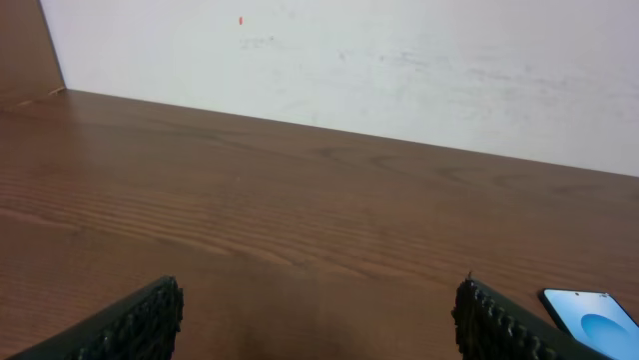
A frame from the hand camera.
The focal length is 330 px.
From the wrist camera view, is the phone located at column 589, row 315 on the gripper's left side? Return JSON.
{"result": false}
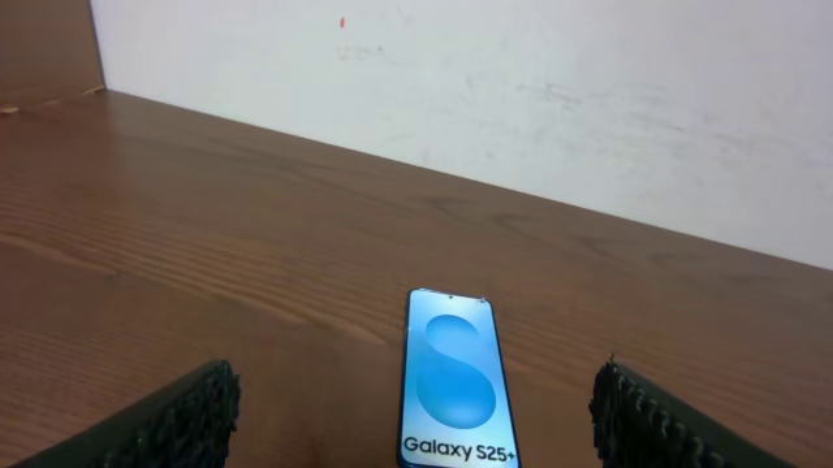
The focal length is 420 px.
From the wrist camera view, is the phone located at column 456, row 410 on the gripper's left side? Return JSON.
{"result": false}
